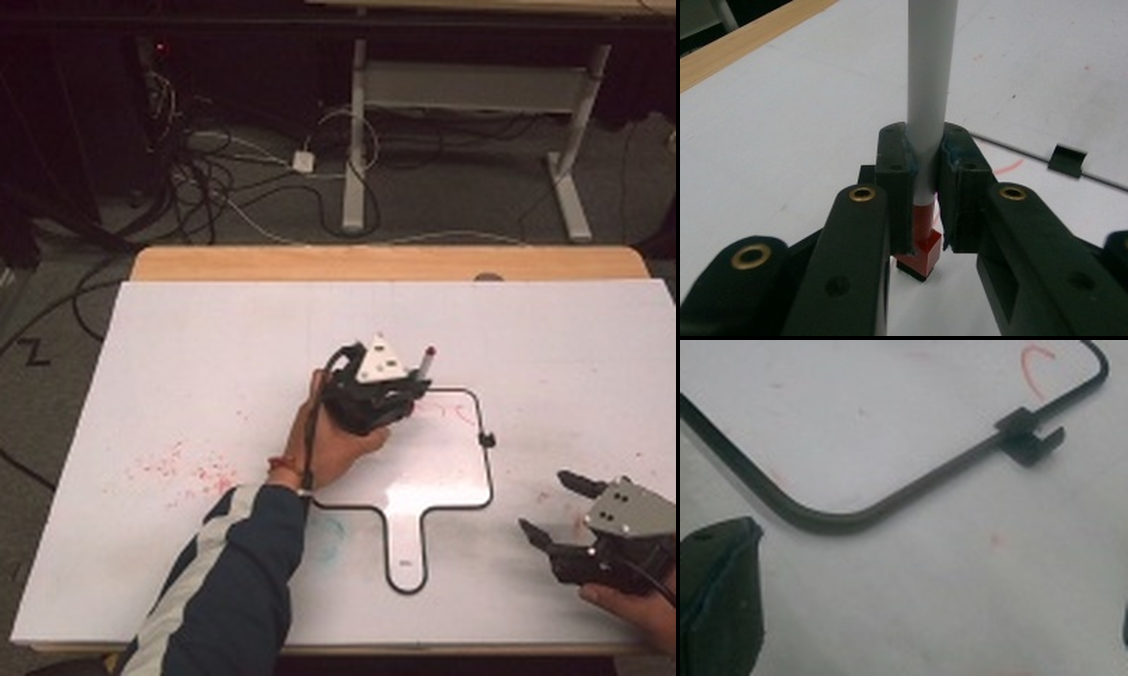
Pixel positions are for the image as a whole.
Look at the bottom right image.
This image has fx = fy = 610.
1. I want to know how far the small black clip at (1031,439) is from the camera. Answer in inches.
8.0 inches.
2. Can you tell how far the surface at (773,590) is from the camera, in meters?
0.147 meters.
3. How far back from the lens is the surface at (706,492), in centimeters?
16.1 centimeters.
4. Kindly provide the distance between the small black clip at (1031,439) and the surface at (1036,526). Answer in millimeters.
33 millimeters.
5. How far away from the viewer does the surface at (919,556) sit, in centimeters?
16.5 centimeters.
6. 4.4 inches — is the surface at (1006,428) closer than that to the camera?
No.
